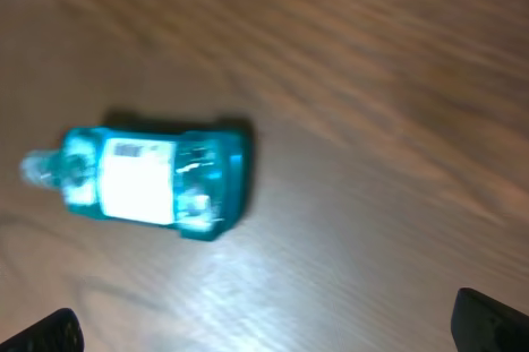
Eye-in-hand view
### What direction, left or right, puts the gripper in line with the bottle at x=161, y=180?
left

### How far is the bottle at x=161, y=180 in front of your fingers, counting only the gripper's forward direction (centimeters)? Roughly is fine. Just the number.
15

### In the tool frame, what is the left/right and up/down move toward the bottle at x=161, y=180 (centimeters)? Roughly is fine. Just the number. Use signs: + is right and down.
-6, 2

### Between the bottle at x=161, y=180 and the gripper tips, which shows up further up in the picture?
the bottle at x=161, y=180

